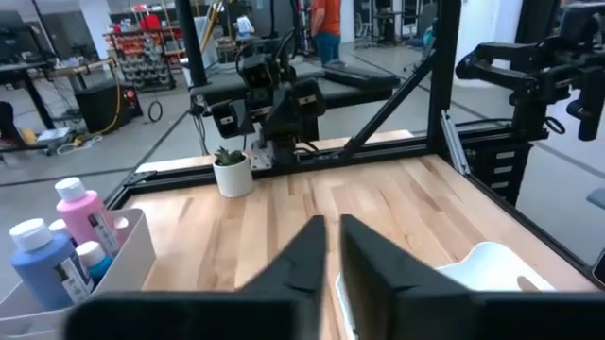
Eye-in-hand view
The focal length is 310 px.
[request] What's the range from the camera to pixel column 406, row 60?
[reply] 149.9 in
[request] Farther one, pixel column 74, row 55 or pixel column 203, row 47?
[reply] Pixel column 74, row 55
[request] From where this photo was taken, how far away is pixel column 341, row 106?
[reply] 43.8 in
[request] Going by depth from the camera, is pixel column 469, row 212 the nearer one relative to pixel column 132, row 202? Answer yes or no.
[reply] Yes
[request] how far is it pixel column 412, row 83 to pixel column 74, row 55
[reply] 195.8 in
